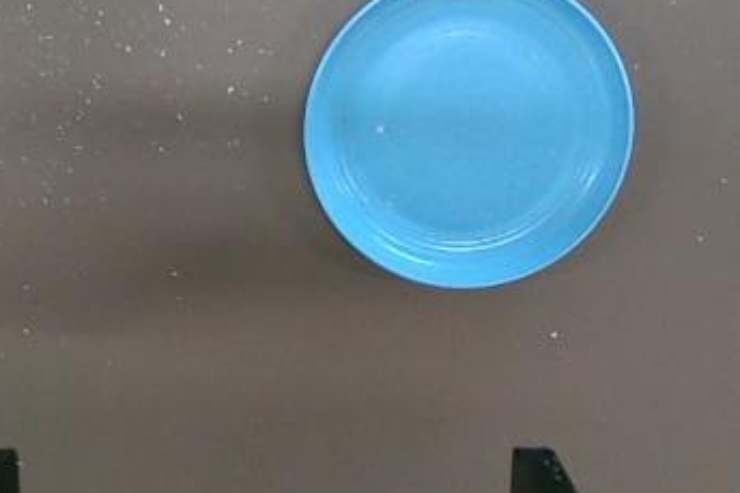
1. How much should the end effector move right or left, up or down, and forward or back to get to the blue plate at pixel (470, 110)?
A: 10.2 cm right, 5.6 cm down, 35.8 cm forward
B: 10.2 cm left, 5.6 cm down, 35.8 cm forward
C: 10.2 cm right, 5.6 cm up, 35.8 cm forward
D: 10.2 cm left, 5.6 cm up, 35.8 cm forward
C
